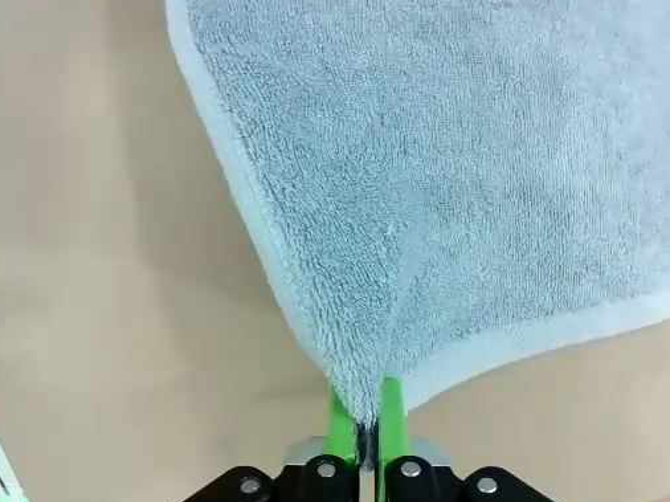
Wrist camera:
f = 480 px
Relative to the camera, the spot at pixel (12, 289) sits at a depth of 20 centimetres.
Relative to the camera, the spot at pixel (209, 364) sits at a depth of 21 centimetres.
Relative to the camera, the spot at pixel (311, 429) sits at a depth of 22 centimetres.
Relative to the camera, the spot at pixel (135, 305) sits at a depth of 20 centimetres.
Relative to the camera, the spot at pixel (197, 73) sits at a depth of 17 centimetres.
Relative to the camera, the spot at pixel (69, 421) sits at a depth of 21 centimetres.
